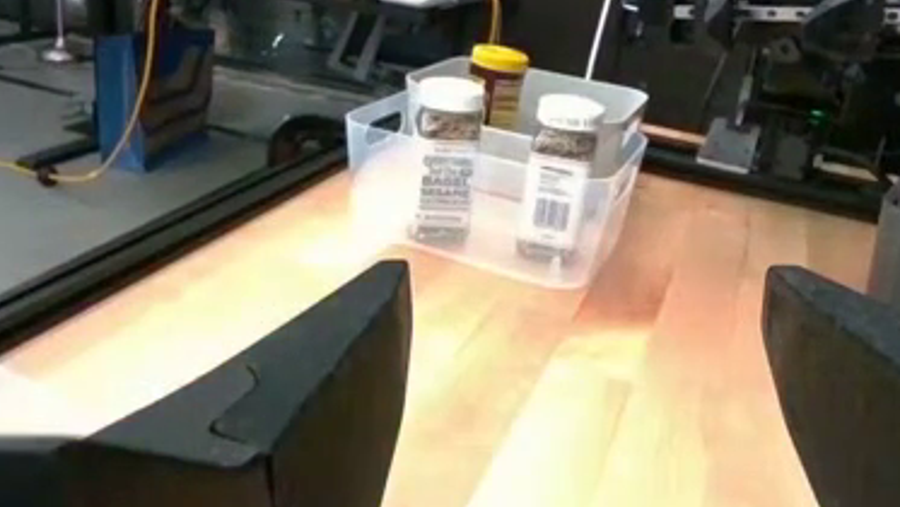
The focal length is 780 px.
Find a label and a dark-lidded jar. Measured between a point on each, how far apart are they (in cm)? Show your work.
Label: at (558, 177), depth ≈ 50.4 cm
Dark-lidded jar: at (452, 95), depth ≈ 54.2 cm
Gap across the image ≈ 9.0 cm
Depth gap = 54.2 - 50.4 = 3.8 cm
Distance = √(gap across the image² + depth gap²) = √(9.0² + 3.8²) = 9.8 cm
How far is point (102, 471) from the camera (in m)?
0.041
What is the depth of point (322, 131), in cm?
68.3
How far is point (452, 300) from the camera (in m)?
0.496
